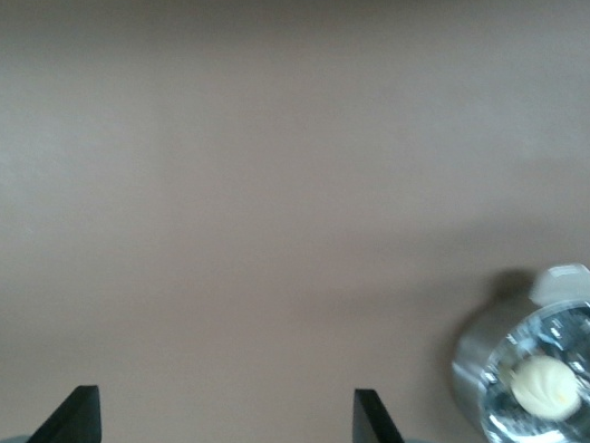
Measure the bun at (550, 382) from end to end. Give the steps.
Actual size ~ 7.9 cm
Edges: (525, 409), (567, 366)
Size in pixels = sqrt((567 - 525)**2 + (409 - 366)**2) = 60 px
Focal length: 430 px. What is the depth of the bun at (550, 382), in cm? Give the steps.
Distance = focal length * actual size / size in pixels = 430 * 7.9 / 60 = 56.6 cm
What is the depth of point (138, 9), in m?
0.52
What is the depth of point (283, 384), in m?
0.59
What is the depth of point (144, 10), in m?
0.52
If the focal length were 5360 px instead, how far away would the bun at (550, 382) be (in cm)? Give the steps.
Distance = focal length * actual size / size in pixels = 5360 * 7.9 / 60 = 705.7 cm
